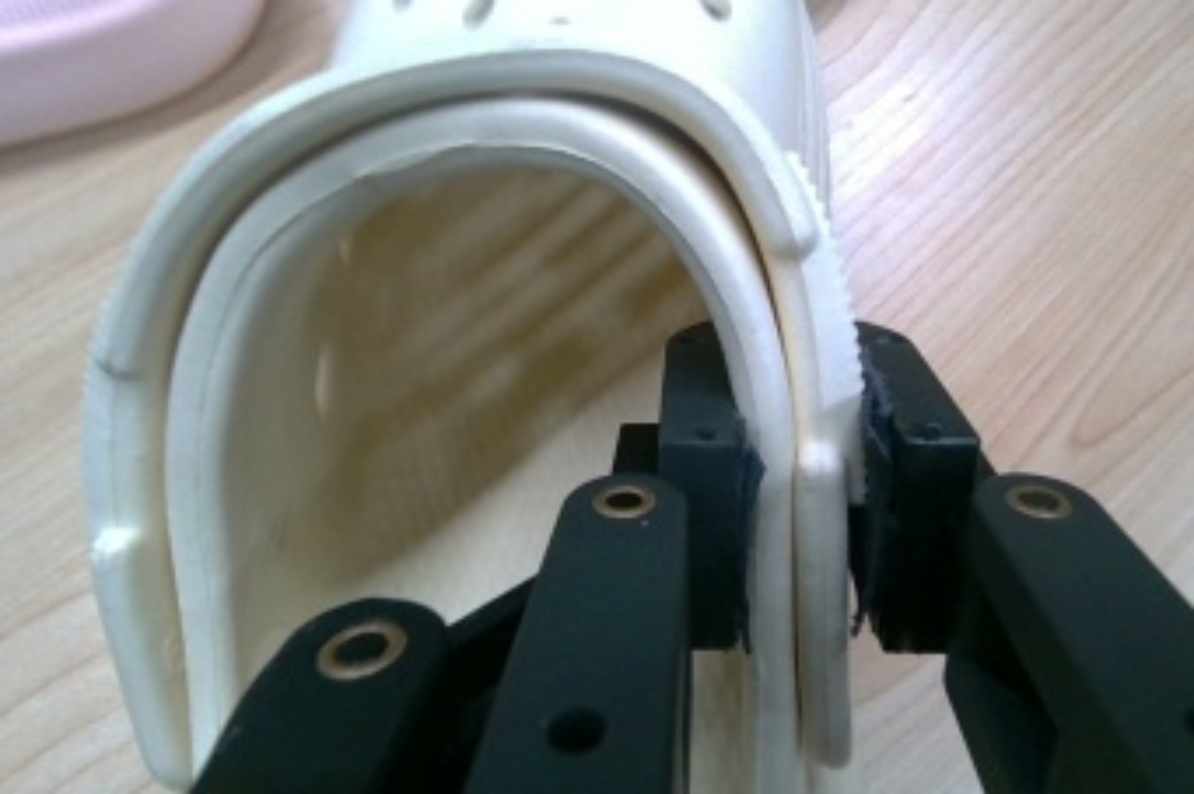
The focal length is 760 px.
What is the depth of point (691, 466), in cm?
8.1
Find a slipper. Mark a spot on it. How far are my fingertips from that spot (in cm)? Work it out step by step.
Where the fingertips would meet: at (776, 417), depth ≈ 11.2 cm
Slipper: at (393, 274), depth ≈ 17.7 cm
Forward = object depth - fingertip depth = 17.7 - 11.2 = 6.5 cm
Right of the fingertips ≈ -8.3 cm
Down from the fingertips ≈ -3.0 cm
Total distance = √(forward² + right² + down²) = √(6.5² + (-8.3)² + (-3.0)²) = 11.0 cm
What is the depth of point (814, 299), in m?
0.086
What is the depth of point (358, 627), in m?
0.062
